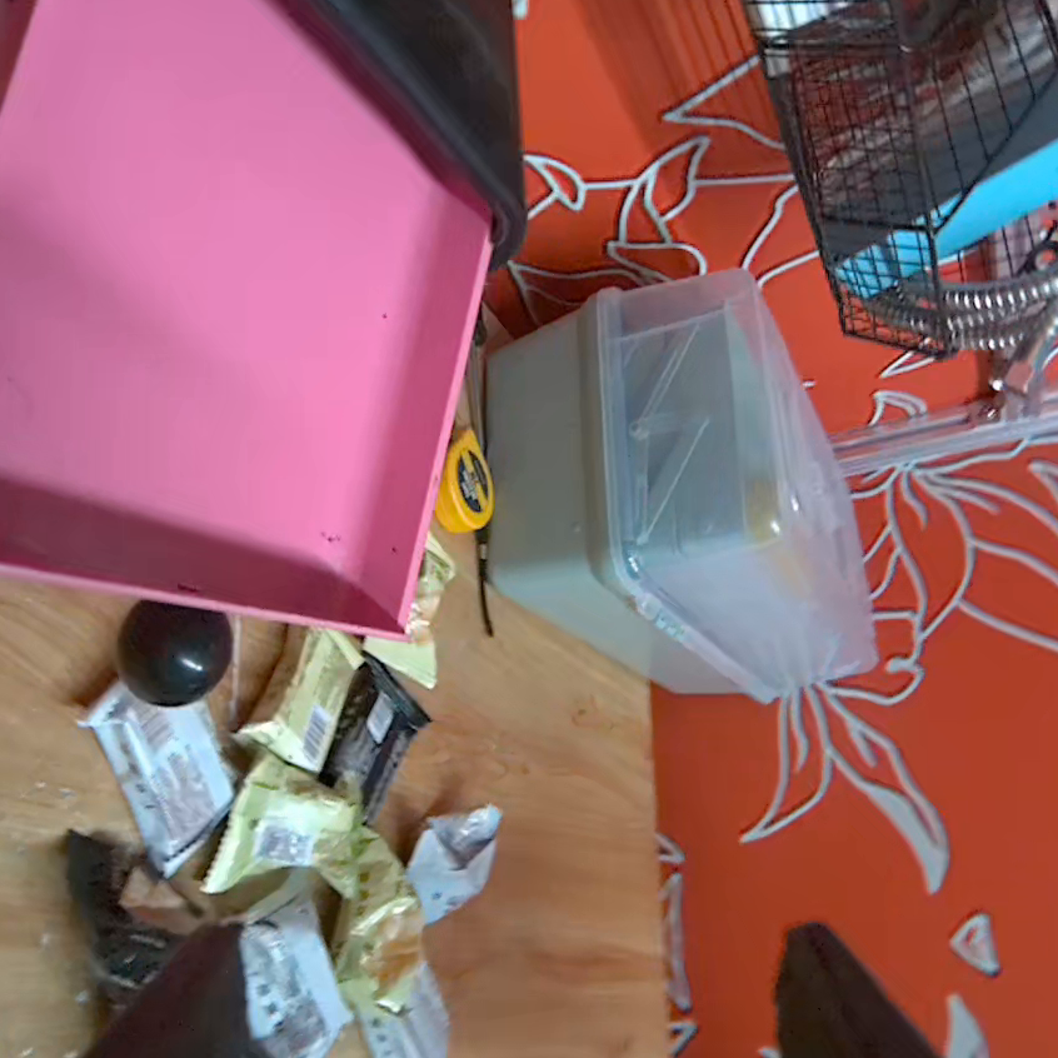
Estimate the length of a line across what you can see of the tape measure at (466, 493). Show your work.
Real span ~ 6.5 cm
Edge pixels: (459, 533), (477, 438)
Span in the image = sqrt((477 - 459)**2 + (533 - 438)**2) = 97 px
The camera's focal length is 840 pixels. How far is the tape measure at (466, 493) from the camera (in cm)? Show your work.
Distance from the camera = focal length * real span / span in the image = 840 * 6.5 / 97 = 56.3 cm
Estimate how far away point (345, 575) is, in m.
0.30
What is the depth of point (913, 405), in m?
0.84
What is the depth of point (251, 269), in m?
0.25
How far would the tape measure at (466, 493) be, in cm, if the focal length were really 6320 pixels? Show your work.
Distance from the camera = focal length * real span / span in the image = 6320 * 6.5 / 97 = 423.5 cm
